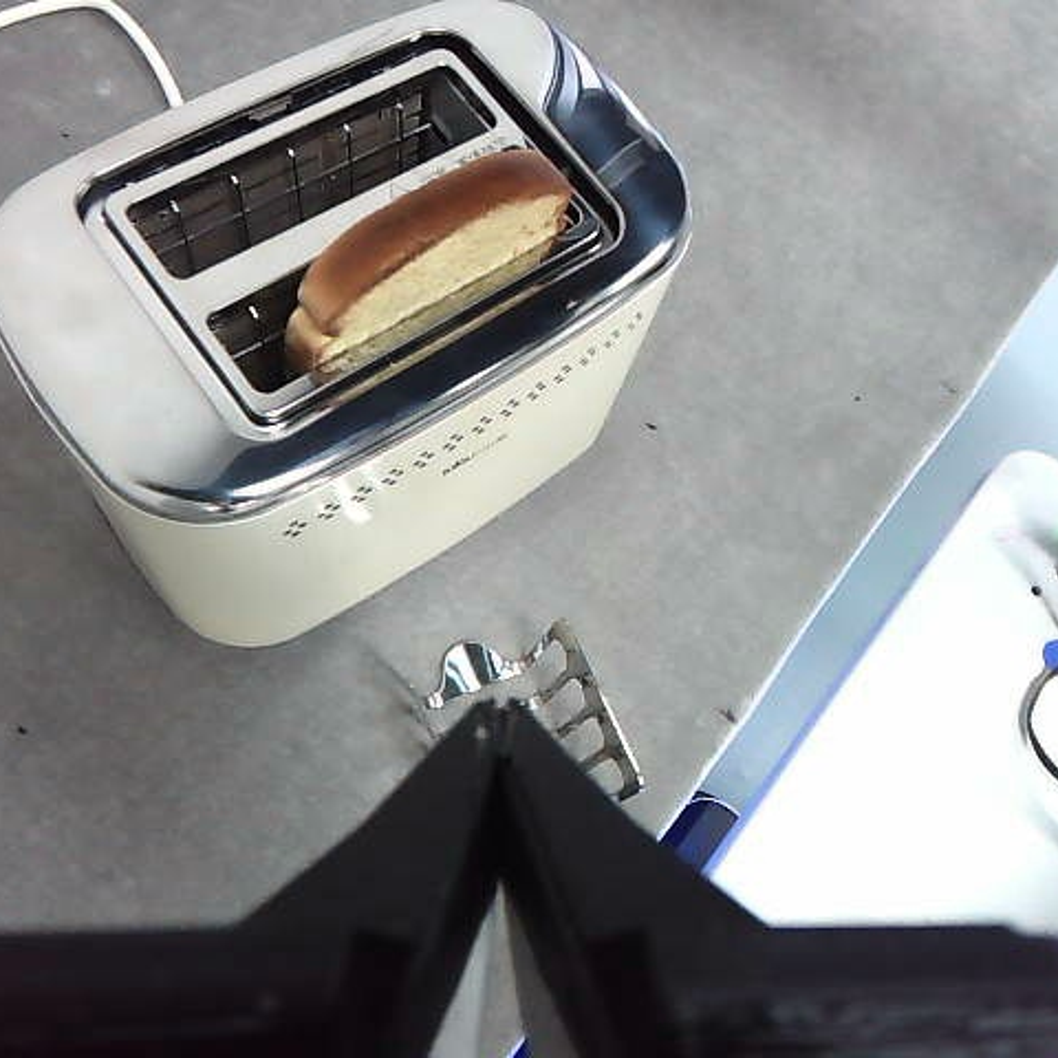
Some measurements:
Q1. What's the physical length of the bread (mm)? Just the number.
A1. 105

Q2. what is distance between the toaster at (272, 494) and the bread at (472, 230)
Measure in mm. Just the number.
A2. 105

Q3. The bread is how far from the camera (mm)? Just the number.
A3. 317

